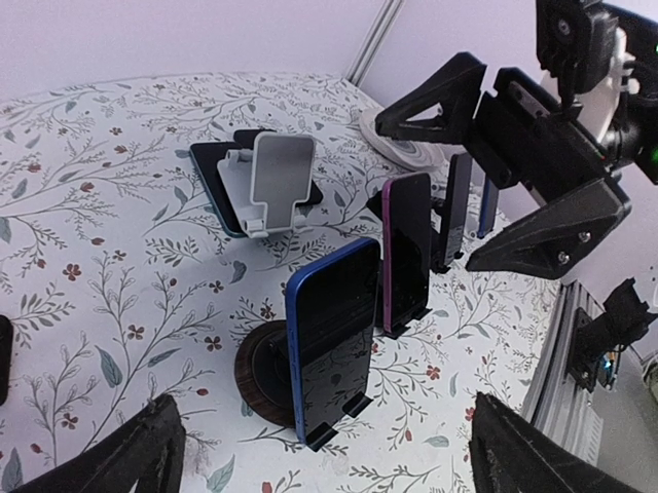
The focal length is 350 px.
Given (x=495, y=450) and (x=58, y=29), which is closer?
(x=495, y=450)

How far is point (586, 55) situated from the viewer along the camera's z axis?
105 mm

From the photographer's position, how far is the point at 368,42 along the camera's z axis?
30.50 inches

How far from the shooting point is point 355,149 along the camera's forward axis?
57.3 cm

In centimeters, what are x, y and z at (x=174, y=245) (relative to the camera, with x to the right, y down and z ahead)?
(-14.0, 0.4, 30.3)

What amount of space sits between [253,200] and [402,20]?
27.24 inches

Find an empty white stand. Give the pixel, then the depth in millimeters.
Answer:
[279, 180], 322 millimeters

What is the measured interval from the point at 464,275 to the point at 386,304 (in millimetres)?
207

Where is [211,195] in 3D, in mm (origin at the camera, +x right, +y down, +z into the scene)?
(-120, -48, 353)

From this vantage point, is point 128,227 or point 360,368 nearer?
point 360,368

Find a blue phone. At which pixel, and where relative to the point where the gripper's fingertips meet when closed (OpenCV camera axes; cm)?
(334,340), offset (0.5, 0.7, 10.7)

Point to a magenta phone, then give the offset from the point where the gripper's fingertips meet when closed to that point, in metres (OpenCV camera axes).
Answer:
(408,252), offset (0.075, -0.042, 0.218)

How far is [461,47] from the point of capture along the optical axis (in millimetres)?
655

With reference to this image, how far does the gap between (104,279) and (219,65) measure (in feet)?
1.556

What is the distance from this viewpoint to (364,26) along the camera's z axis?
73.1cm

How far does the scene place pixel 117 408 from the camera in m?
0.194

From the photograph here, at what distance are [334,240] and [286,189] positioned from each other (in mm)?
96

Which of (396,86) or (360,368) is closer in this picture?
(360,368)

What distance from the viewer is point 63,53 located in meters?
0.343

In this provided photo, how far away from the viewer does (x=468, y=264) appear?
0.146 metres
